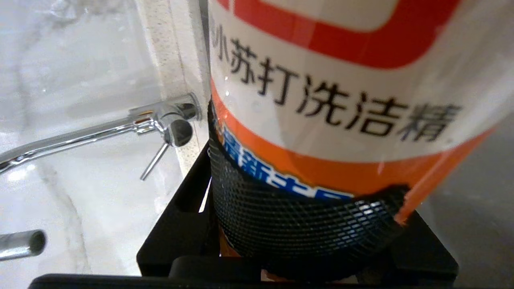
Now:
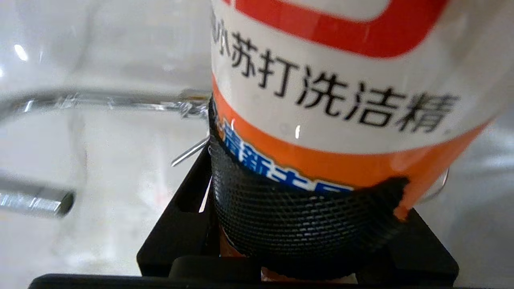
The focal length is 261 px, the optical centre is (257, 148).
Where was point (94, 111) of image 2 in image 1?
[59, 158]
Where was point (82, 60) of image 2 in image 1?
[27, 117]
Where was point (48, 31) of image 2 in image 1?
out of view
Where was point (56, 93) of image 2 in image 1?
[16, 155]
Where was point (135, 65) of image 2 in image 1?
[79, 104]
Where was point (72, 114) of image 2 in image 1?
[40, 168]
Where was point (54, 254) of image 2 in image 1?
out of view
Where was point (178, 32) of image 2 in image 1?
[107, 60]
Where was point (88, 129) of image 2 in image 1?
[61, 176]
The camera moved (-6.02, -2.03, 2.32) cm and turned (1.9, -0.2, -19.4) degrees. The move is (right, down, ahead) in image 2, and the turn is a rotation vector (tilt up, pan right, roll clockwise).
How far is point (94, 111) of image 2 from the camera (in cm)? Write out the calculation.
Same point in image 1: (59, 158)
Lens distortion: small
With the camera's turn undone = (59, 158) rotated by (-1.9, 0.2, 19.4) degrees = (67, 101)
Disparity in x = 67 - 94 = -27 px
Pixels from centre = 67 - 257 = -190 px
Depth = (focal length · move right - pixels from centre · move ahead) / disparity = (261 · (-6.02) - (-190) · 2.32) / (-27) = (-1571.22 - (-440.8)) / (-27) = -1130.42 / (-27) = 41.9 cm
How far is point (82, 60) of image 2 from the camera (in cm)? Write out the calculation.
Same point in image 1: (27, 117)
Lens distortion: small
With the camera's turn undone = (27, 117) rotated by (-1.9, 0.2, 19.4) degrees = (52, 52)
Disparity in x = 52 - 82 = -30 px
Pixels from centre = 52 - 257 = -205 px
Depth = (focal length · move right - pixels from centre · move ahead) / disparity = (261 · (-6.02) - (-205) · 2.32) / (-30) = (-1571.22 - (-475.6)) / (-30) = -1095.62 / (-30) = 36.5 cm
